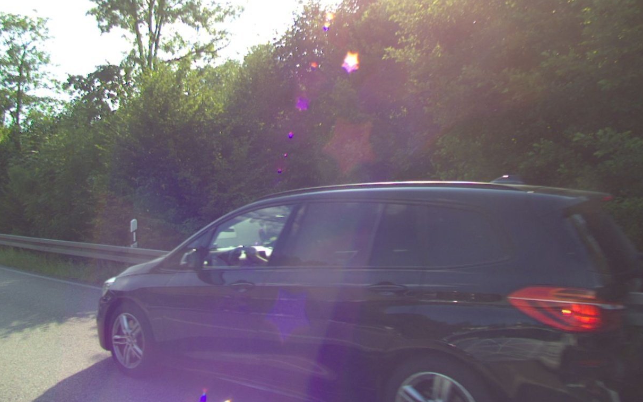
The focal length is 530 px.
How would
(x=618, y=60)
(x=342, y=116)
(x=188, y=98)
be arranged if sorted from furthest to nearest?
(x=342, y=116) > (x=188, y=98) > (x=618, y=60)

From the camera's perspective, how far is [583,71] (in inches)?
312

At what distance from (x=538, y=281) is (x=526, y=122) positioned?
5.24m

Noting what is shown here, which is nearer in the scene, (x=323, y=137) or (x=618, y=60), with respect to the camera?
(x=618, y=60)

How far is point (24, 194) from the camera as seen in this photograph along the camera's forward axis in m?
15.7

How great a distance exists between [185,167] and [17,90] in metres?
32.8

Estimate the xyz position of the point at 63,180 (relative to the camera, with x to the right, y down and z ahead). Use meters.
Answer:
(-7.72, -0.62, 15.09)

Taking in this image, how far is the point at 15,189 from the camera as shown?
1654 cm

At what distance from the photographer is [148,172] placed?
11775 mm

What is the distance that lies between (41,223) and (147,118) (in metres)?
6.34

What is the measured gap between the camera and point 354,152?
1376cm

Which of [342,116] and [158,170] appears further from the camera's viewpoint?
[342,116]

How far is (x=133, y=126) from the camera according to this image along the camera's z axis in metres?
13.8

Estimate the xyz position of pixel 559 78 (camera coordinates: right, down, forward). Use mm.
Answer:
(3330, -1682, 7927)

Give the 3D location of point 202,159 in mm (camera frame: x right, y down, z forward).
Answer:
(-2726, -924, 11902)

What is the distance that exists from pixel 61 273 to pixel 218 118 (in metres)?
5.02

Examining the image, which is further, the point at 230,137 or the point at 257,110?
the point at 257,110

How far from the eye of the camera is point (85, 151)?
14.6 m

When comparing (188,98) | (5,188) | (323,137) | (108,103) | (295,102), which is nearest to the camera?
(188,98)

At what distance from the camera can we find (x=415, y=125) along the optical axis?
1369cm

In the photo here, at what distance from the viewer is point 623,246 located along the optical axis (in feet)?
10.6

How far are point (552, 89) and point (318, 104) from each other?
763 centimetres

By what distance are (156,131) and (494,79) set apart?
7.83 metres
